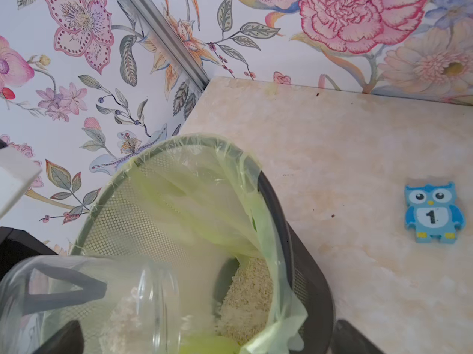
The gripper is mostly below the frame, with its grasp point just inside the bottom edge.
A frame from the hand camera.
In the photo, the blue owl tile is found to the right of the gripper.
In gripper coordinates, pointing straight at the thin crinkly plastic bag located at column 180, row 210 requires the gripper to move down.
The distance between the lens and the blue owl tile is 0.302 m.
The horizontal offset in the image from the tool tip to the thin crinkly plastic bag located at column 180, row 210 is 0.033 m to the left.
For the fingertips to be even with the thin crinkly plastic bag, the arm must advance 0.198 m.
